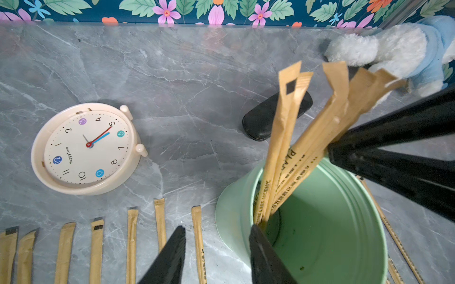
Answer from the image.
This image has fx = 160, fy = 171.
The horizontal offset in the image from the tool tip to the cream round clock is 0.185 meters to the left.
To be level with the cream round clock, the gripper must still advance 0.133 meters.
